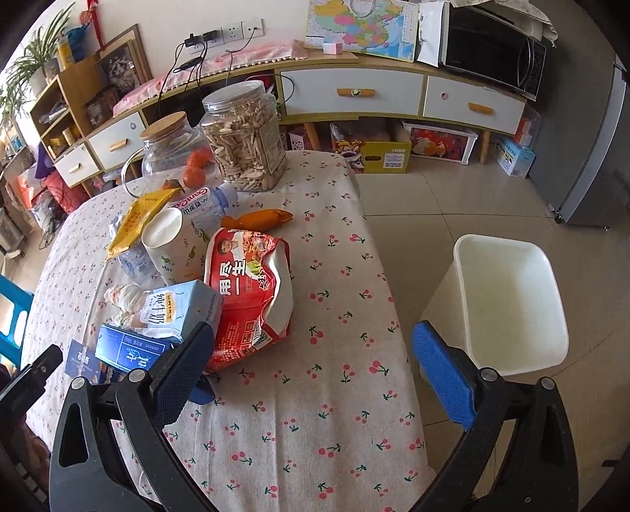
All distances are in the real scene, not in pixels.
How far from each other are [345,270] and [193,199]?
20.1 cm

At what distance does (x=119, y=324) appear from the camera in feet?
0.682

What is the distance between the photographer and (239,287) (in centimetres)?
21.7

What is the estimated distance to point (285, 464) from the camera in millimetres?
151

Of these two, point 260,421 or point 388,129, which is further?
point 388,129

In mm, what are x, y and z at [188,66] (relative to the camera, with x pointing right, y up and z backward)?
(-465, 695, -598)

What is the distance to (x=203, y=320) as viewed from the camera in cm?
17.2

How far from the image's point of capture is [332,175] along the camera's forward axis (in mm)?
362

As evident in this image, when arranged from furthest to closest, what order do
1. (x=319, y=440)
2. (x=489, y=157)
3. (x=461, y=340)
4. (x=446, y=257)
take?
(x=489, y=157) > (x=446, y=257) > (x=461, y=340) > (x=319, y=440)

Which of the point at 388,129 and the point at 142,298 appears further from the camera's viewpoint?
the point at 388,129

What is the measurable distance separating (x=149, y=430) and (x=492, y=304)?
0.608 m

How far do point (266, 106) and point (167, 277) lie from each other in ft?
0.811

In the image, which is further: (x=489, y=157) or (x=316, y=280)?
(x=489, y=157)

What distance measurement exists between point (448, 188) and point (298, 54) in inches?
28.03

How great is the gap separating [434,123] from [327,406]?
3.267 feet

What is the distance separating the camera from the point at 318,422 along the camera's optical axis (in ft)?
0.576

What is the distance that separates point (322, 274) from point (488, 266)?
1.077 feet

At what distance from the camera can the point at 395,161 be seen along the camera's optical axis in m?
0.802

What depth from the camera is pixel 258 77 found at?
64.6 cm

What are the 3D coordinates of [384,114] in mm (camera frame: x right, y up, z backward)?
(245, 495, -729)

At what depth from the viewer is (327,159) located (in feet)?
1.267

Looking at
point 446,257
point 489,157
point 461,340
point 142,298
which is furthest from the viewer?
point 489,157

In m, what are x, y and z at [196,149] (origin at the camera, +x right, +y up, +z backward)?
(-0.185, 0.167, -0.324)
